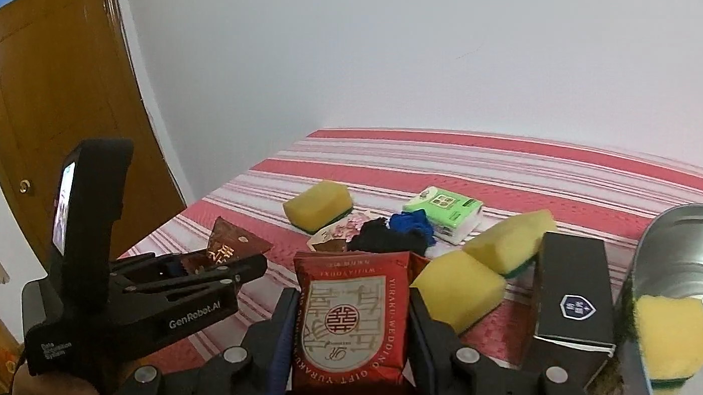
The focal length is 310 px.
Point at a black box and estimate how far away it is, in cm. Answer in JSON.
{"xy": [572, 297], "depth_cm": 13.3}
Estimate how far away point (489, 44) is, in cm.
40.5
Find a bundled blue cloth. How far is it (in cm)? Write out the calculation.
Position in the image: (416, 220)
Edge pixels: (394, 213), (432, 231)
Span in pixels = sqrt((432 - 394)**2 + (231 - 213)**2) = 42 px
True span ~ 3.9 cm
Distance from the camera = focal length * true span / span in pixels = 310 * 3.9 / 42 = 28.8 cm
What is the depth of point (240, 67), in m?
0.783
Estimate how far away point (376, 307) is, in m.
0.096
